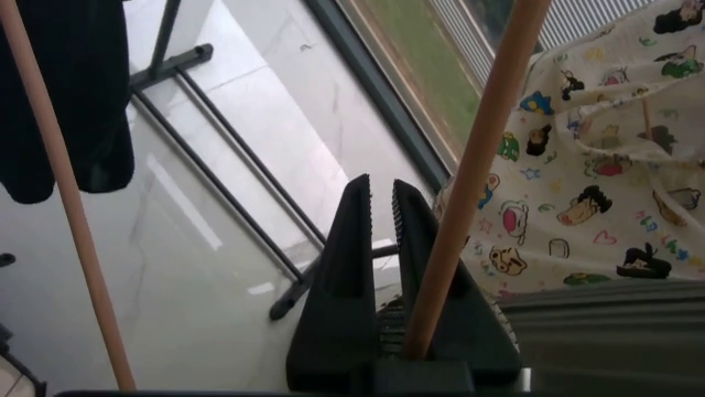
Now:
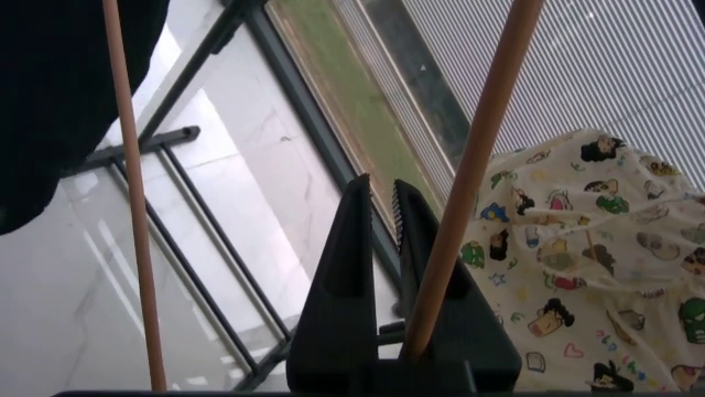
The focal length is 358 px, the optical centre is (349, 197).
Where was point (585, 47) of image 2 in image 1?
out of view
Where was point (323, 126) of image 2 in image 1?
[345, 27]
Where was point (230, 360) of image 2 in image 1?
[278, 272]
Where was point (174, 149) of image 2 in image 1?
[190, 72]
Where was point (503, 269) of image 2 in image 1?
[540, 164]
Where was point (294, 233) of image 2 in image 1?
[325, 147]
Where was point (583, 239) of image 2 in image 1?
[639, 120]
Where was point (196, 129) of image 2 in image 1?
[209, 47]
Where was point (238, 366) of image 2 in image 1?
[285, 276]
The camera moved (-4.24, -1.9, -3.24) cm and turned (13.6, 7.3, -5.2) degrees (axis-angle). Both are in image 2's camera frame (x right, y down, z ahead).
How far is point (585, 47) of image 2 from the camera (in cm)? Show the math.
Match in image 1: out of view, so can't triangulate
Estimated depth: about 102.3 cm
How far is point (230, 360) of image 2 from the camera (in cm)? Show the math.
Match in image 1: (278, 272)
Lens distortion: small
Corrected for the turn = (278, 272) rotated by (-13.6, -7.3, 5.2) degrees = (209, 362)
Shift in x = 209 - 230 = -21 px
Pixels from centre = 209 - 349 = -140 px
Depth = (focal length * move right - pixels from centre * move ahead) / shift = (358 * (-4.24) - (-140) * (-3.24)) / (-21) = (-1517.92 - 453.6) / (-21) = -1971.52 / (-21) = 93.9 cm
